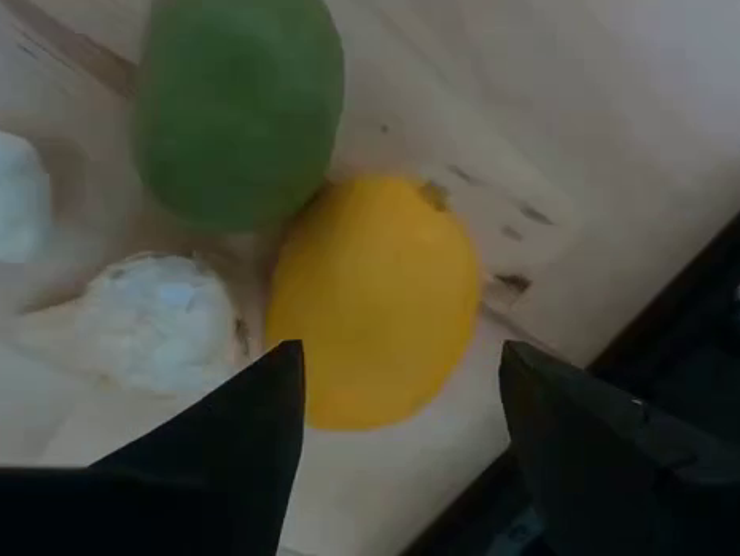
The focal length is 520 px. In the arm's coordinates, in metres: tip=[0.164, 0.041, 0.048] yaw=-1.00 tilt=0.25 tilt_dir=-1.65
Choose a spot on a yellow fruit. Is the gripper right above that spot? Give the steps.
Yellow fruit: at (374, 301)
Spot straight below the gripper: (392, 321)
Gap right in the image ≈ -0.004 m
Gap up in the image ≈ 0.005 m
Image right, in the arm's axes = (cos(yaw), sin(yaw)) = (cos(-1.00), sin(-1.00)) = (0.540, -0.841)
Image up, in the arm's axes = (-sin(yaw), cos(yaw)) = (0.841, 0.540)
Move = gap right × image right + gap up × image up = -0.004 × (0.540, -0.841) + 0.005 × (0.841, 0.540) = (0.002, 0.006) m
Target = tip + move = (0.164, 0.041) + (0.002, 0.006) = (0.166, 0.047) m
Length of the move = √(0.002² + 0.006²) = 0.006 m
Lined up (within 0.02 m)? 0.006 < 0.02, so yes
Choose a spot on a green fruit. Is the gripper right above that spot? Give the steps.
Green fruit: at (237, 99)
Spot straight below the gripper: (392, 321)
Gap right in the image ≈ -0.031 m
Gap up in the image ≈ 0.048 m
Image right, in the arm's axes = (cos(yaw), sin(yaw)) = (cos(-1.00), sin(-1.00)) = (0.540, -0.841)
Image up, in the arm's axes = (-sin(yaw), cos(yaw)) = (0.841, 0.540)
Move = gap right × image right + gap up × image up = -0.031 × (0.540, -0.841) + 0.048 × (0.841, 0.540) = (0.024, 0.052) m
Target = tip + move = (0.164, 0.041) + (0.024, 0.052) = (0.188, 0.093) m
Length of the move = √(0.024² + 0.052²) = 0.057 m
Lined up (within 0.02 m)? 0.057 ≥ 0.02, so no
